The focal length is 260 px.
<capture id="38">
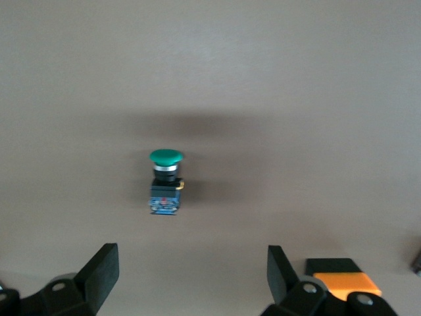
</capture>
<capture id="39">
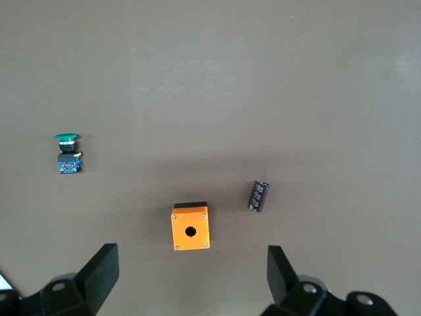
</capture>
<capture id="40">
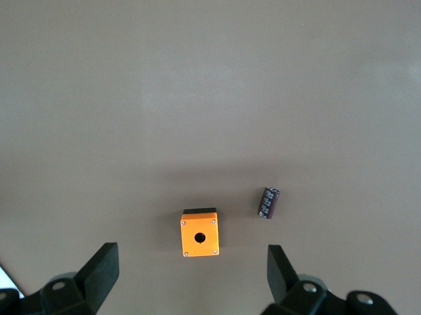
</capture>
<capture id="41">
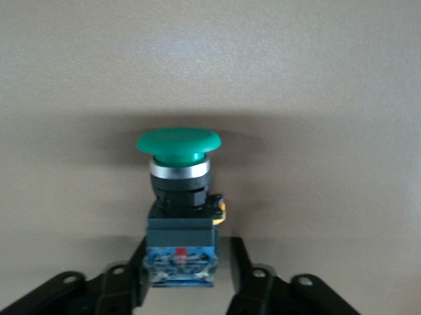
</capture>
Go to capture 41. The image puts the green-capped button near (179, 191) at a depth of 11.5 cm.
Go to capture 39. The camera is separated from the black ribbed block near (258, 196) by 53.9 cm.
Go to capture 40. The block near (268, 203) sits 53.2 cm from the camera.
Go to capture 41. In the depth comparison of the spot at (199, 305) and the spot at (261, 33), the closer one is the spot at (261, 33).
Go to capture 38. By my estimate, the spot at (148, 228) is 35.6 cm from the camera.
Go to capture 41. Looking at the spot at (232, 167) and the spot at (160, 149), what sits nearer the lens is the spot at (160, 149).
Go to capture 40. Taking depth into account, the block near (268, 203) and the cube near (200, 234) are 15.5 cm apart.
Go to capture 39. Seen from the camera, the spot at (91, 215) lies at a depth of 55.5 cm.
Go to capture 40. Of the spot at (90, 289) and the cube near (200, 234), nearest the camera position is the spot at (90, 289).
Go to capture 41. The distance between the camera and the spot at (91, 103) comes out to 13.4 cm.
